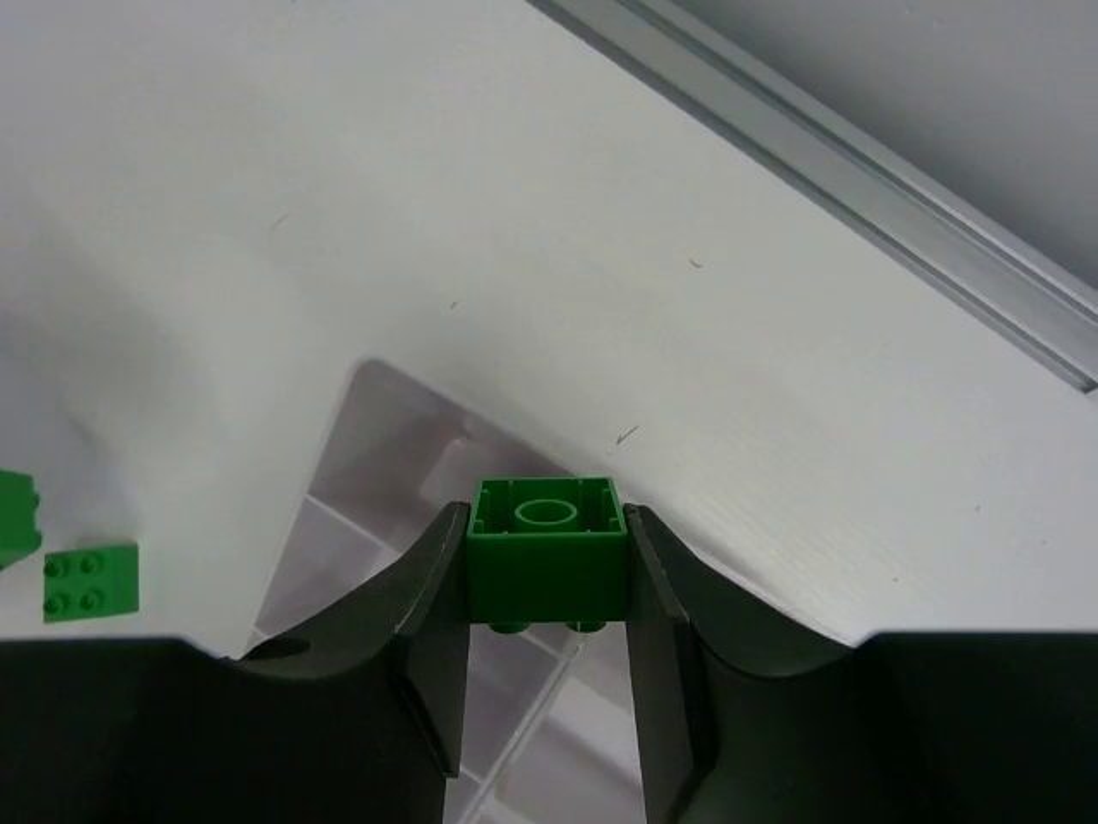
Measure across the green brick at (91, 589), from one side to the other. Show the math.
Actual size ≈ 3.0 cm
Opposite edges: (87, 550), (94, 616)
Size in pixels = √((94 - 87)² + (616 - 550)²) = 66 px
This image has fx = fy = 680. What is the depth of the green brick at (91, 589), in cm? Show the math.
Distance from the camera = focal length · actual size / size in pixels = 680 · 3.0 / 66 = 30.9 cm
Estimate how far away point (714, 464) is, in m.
0.316
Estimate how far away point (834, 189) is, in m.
0.335
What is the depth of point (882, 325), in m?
0.323
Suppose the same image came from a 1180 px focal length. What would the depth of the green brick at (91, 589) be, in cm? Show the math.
Distance from the camera = focal length · actual size / size in pixels = 1180 · 3.0 / 66 = 53.6 cm
